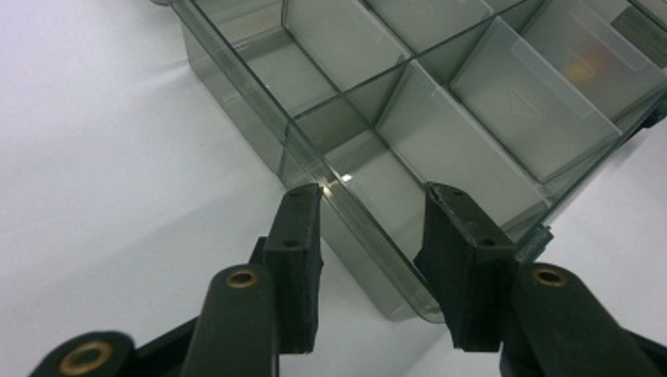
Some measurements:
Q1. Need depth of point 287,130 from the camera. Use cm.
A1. about 10.7 cm

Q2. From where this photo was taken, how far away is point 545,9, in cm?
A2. about 17.2 cm

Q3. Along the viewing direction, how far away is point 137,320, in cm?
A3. about 11.4 cm

